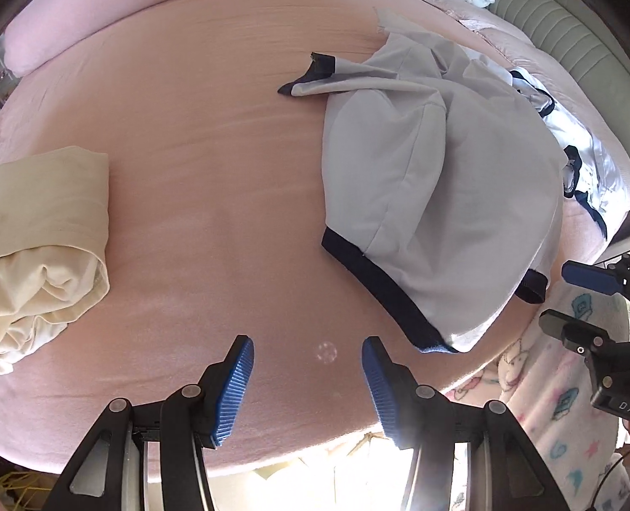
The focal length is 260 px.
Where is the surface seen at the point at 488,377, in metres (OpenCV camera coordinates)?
(0.196, 0.132, 0.218)

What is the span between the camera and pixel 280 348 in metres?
0.142

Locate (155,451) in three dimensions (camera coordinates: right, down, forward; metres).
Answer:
(-0.104, 0.127, 0.108)

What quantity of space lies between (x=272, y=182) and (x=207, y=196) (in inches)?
1.84

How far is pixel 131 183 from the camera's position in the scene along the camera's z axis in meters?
0.166

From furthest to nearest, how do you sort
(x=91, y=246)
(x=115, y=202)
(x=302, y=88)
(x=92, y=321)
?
(x=302, y=88) > (x=115, y=202) > (x=92, y=321) > (x=91, y=246)

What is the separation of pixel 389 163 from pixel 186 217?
13.6cm

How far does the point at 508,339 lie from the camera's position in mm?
163

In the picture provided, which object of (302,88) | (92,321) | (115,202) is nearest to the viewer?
(92,321)

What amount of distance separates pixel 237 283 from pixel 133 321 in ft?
0.252

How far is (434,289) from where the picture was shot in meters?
0.129

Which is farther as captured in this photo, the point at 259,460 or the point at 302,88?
the point at 302,88

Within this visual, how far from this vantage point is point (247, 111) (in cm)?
19.9

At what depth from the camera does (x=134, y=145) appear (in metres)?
0.179

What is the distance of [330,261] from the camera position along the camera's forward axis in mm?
162

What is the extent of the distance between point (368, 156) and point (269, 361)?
0.454 feet

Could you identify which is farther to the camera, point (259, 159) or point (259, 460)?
point (259, 159)

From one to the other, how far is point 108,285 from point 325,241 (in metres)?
0.147

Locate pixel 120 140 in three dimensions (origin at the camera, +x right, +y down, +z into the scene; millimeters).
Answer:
(-186, -116, 180)

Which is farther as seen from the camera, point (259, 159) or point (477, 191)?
point (259, 159)

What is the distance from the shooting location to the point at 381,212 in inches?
5.49

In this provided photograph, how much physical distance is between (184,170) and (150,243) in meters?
0.062

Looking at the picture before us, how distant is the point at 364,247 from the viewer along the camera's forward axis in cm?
14.7
